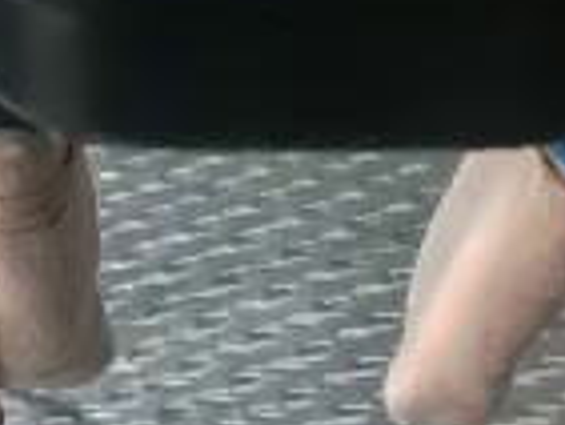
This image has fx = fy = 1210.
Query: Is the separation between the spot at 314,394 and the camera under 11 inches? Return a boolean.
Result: false
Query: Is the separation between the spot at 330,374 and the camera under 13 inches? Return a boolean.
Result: false
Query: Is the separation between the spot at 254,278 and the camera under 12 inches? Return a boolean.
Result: false
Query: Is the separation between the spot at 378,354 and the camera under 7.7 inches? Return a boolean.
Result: false
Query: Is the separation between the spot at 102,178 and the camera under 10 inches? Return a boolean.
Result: false
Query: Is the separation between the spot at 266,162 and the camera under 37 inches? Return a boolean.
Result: true
